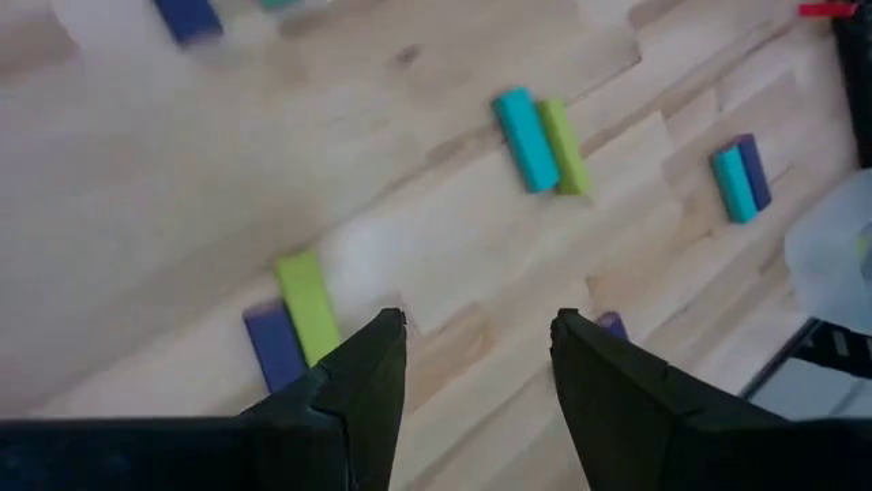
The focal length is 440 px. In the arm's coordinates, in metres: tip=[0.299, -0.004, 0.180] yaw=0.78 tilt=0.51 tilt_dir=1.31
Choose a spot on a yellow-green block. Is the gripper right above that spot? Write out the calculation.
Yellow-green block: pixel (297, 270)
Spot straight below the gripper: (326, 252)
Offset right in the image: about -0.020 m
Offset up in the image: about -0.009 m
Image right, in the arm's axes = (cos(yaw), sin(yaw)) = (cos(0.78), sin(0.78)) = (0.711, 0.703)
Image up, in the arm's axes = (-sin(yaw), cos(yaw)) = (-0.703, 0.711)
Move = offset right * image right + offset up * image up = -0.020 * (0.711, 0.703) + (-0.009) * (-0.703, 0.711) = (-0.008, -0.020) m
Goal = tip + move = (0.299, -0.004) + (-0.008, -0.020) = (0.291, -0.024) m
Distance to move = sqrt((-0.008)^2 + (-0.020)^2) = 0.022 m
Lined up (within 0.02 m)? 0.022 >= 0.02, so no
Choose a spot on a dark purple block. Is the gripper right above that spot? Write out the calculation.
Dark purple block: pixel (745, 143)
Spot straight below the gripper: (326, 252)
Offset right in the image: about 0.393 m
Offset up in the image: about 0.089 m
Image right, in the arm's axes = (cos(yaw), sin(yaw)) = (cos(0.78), sin(0.78)) = (0.711, 0.703)
Image up, in the arm's axes = (-sin(yaw), cos(yaw)) = (-0.703, 0.711)
Move = offset right * image right + offset up * image up = 0.393 * (0.711, 0.703) + 0.089 * (-0.703, 0.711) = (0.217, 0.340) m
Goal = tip + move = (0.299, -0.004) + (0.217, 0.340) = (0.516, 0.336) m
Distance to move = sqrt(0.217^2 + 0.340^2) = 0.403 m
Lined up (within 0.02 m)? 0.403 >= 0.02, so no
